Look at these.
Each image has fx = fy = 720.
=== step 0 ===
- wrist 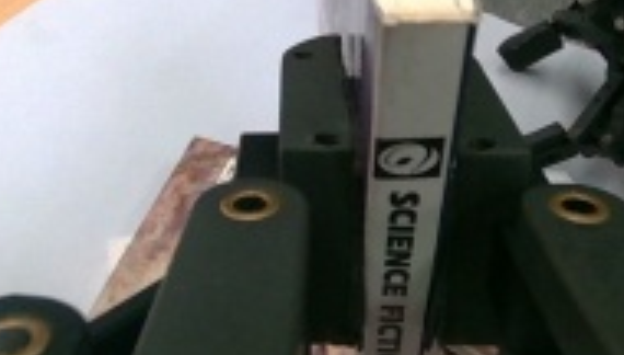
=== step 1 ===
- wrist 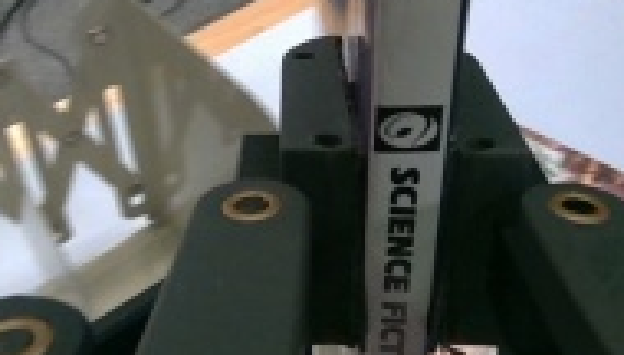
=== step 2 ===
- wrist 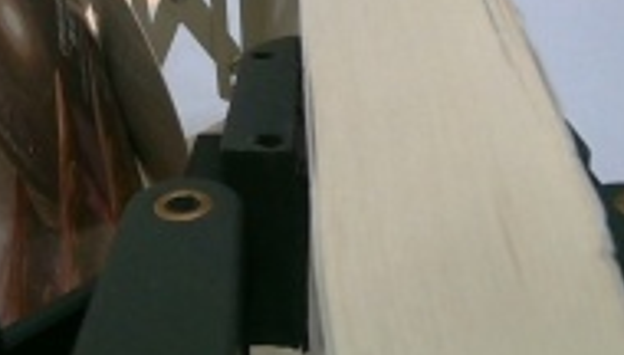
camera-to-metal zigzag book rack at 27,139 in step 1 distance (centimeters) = 35
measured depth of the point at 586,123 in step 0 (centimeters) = 40
